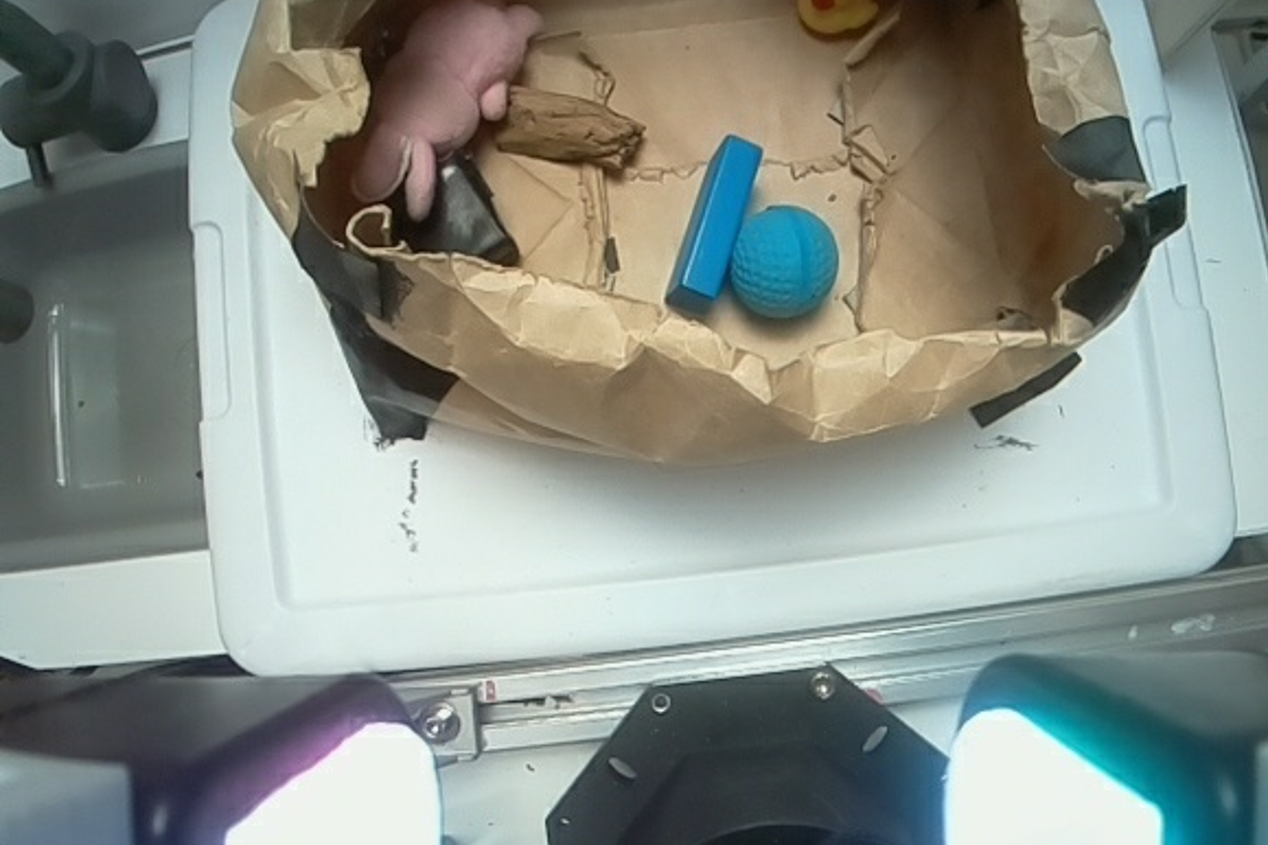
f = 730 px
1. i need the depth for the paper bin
Maybe 6.6 inches.
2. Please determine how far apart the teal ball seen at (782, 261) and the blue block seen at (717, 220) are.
My estimate is 1.2 inches.
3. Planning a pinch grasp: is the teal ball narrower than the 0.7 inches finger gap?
No.
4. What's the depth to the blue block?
About 10.3 inches from the camera.
